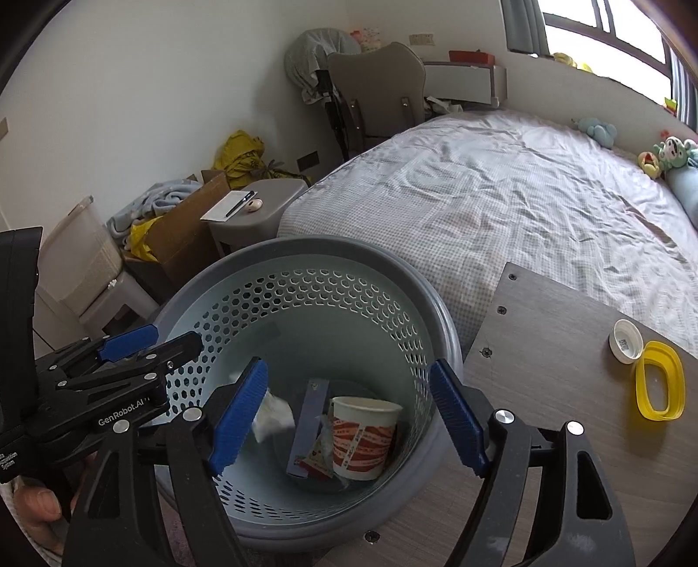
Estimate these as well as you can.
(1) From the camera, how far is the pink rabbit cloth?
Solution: no pink rabbit cloth visible
(2) Point to a crumpled white paper ball.
Solution: 275,415
(3) Say the depth of point 418,158.
Solution: about 64.2 centimetres
(4) Please identify which of point 356,132 and the flat blue box is nearest the camera.
Solution: the flat blue box
